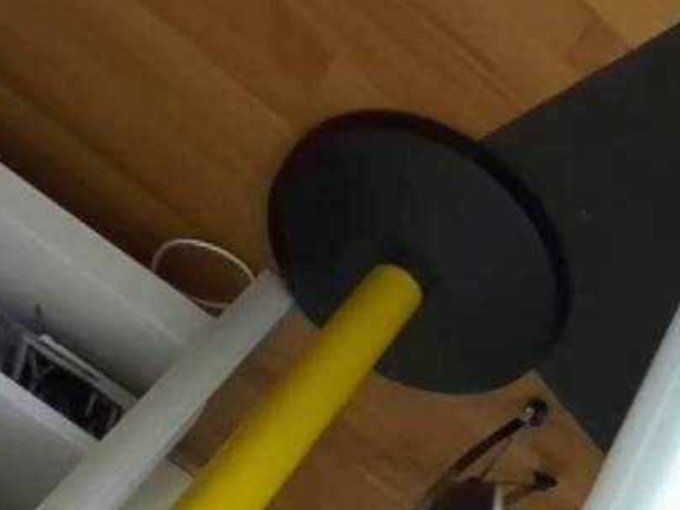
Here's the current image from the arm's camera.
Query: How far away from the viewer does the white coat rack pole at pixel (669, 465) sit?
Result: 0.37 m
Query: Can you measure the point at (391, 12) to the white coat rack pole at pixel (669, 465)?
Result: 0.98 m
Query: Please tell me the depth of the point at (103, 492) as seen from the camera.
Result: 1.31 m
Query: Give the depth of the point at (391, 12) relative to the camera.
Result: 1.30 m
Query: Report the point-to-point distance between the point at (261, 244) and the point at (103, 492).
Result: 0.39 m
